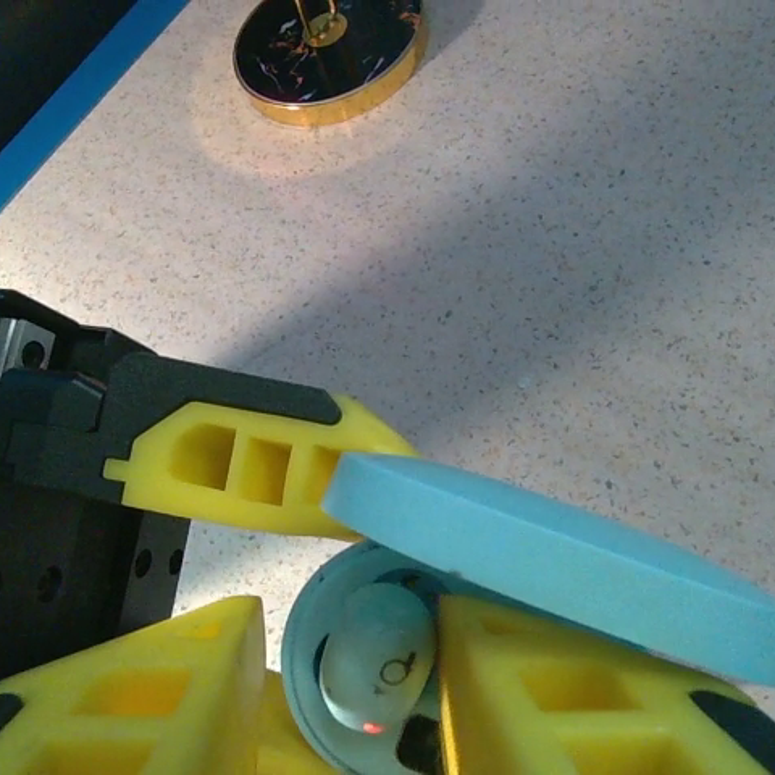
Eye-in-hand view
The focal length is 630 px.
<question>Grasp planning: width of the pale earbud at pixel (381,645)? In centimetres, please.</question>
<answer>1.5</answer>
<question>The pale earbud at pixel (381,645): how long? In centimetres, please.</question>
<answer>2.2</answer>
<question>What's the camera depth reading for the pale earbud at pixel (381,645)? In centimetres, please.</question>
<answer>9.2</answer>
